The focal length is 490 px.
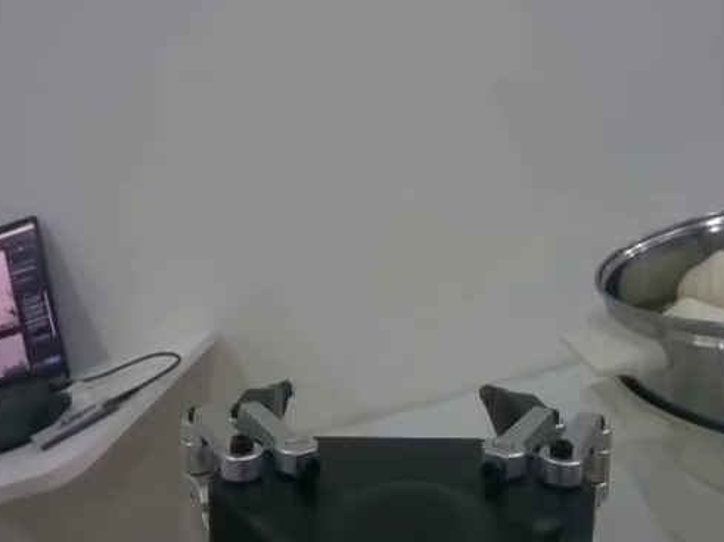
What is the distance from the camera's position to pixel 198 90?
0.71m

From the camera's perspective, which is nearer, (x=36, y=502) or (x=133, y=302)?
(x=133, y=302)

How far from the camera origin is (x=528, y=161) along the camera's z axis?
674 mm

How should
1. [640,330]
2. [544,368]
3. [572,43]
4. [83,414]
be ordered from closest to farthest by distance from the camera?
[640,330] < [83,414] < [572,43] < [544,368]

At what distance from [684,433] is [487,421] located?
33.0cm

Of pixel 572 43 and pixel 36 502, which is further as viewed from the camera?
pixel 36 502

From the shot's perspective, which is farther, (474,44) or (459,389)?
(459,389)

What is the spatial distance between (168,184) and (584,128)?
1.977ft

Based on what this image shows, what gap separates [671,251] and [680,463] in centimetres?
21.0

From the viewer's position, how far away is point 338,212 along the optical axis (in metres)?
0.71

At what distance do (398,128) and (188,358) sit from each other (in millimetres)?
429

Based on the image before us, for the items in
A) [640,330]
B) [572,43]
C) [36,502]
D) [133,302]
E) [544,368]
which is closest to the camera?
[640,330]

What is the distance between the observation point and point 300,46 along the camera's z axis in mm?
681

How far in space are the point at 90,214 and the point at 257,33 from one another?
375 millimetres

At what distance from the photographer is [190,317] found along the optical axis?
769 mm

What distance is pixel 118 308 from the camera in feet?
2.56

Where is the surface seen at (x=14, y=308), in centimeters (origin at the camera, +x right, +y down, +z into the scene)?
(-53.5, 5.8, 74.6)

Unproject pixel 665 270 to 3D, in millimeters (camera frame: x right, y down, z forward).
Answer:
(294, -1, 465)

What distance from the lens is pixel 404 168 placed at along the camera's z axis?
2.277 ft

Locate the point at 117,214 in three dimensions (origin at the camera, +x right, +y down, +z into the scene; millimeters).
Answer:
(-378, -87, 753)

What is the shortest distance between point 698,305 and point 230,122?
0.61 m

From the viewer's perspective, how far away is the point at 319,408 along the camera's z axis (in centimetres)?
76.9

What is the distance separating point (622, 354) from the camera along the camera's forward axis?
12.89 inches
